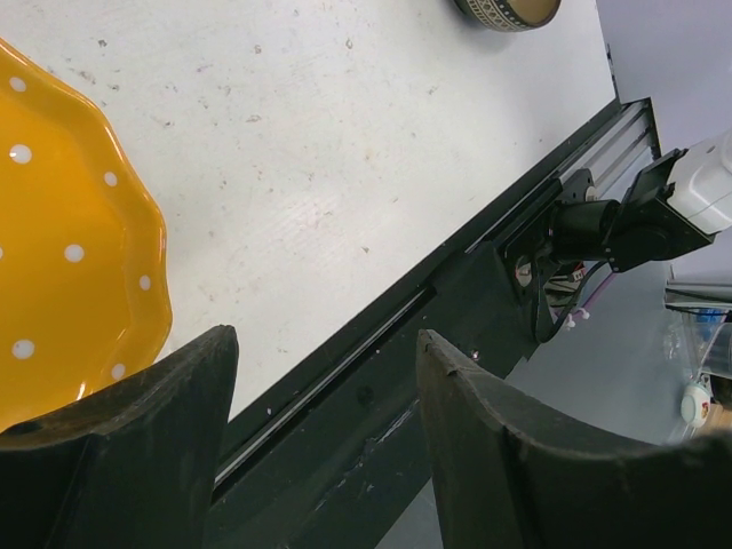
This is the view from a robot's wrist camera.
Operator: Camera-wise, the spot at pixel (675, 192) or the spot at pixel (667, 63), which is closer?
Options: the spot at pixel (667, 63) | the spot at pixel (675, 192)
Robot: the spot at pixel (675, 192)
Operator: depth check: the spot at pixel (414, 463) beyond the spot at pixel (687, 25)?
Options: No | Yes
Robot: No
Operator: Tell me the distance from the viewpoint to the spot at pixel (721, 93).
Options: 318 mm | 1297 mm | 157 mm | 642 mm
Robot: 642 mm
